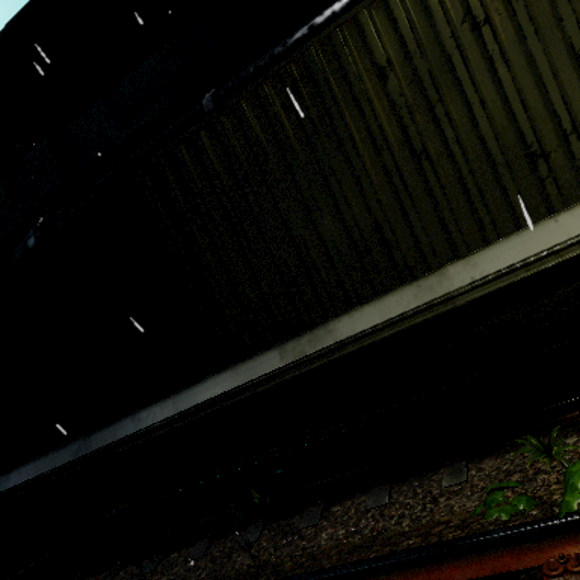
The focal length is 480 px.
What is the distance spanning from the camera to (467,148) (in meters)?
4.32

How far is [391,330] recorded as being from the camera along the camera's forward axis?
4432mm

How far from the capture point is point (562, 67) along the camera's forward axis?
399 centimetres

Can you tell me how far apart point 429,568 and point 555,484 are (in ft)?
4.72

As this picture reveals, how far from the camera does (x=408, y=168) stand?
454 centimetres

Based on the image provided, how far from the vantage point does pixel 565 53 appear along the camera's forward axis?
3.98 meters

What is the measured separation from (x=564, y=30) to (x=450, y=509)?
3.91 meters

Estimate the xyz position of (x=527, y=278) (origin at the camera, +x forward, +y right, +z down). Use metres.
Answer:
(3.92, 2.01, -0.08)

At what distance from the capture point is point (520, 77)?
4.13 metres

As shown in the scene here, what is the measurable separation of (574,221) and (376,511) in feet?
9.93

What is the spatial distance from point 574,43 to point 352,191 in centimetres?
209

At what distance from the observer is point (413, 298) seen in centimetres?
440

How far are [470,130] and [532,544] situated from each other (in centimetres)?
339

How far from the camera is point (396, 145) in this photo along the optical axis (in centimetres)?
458

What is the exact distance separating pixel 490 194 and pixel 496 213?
0.18 m

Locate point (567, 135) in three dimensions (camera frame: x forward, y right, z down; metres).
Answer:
(3.96, 2.28, -1.23)

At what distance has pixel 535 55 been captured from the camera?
405 cm

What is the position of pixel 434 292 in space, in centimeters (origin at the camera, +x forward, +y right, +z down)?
(430, 133, 4)
